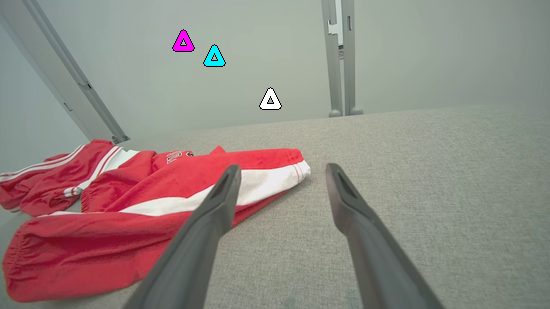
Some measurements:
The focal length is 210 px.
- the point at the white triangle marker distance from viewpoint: 74.1 centimeters.
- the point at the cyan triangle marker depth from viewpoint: 69.7 centimeters.
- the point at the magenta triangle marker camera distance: 69.2 centimeters.
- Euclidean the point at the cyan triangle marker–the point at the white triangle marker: 23.0 centimeters.
